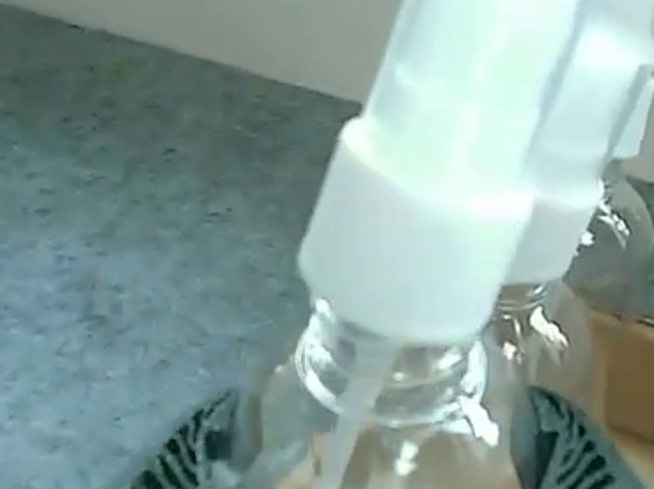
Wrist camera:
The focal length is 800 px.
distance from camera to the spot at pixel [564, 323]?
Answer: About 14.3 centimetres from the camera.
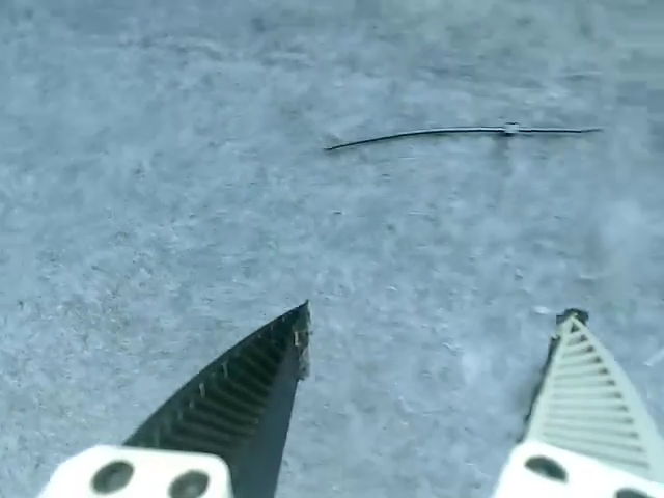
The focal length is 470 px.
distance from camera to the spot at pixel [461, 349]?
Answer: About 21.2 centimetres from the camera.
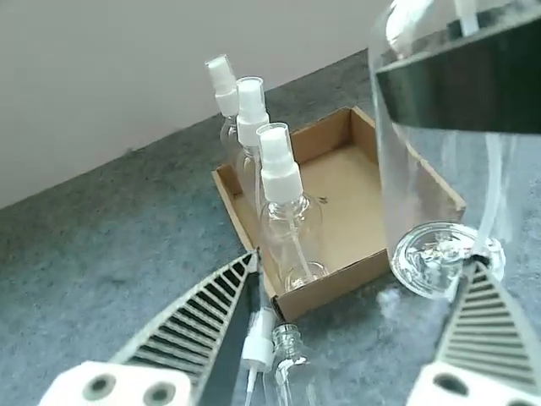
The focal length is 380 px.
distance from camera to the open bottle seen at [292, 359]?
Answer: About 26.4 centimetres from the camera.
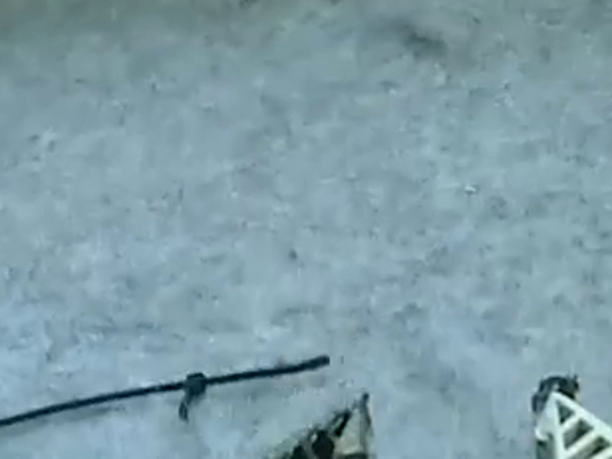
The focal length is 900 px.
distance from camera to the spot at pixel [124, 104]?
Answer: About 30.6 centimetres from the camera.
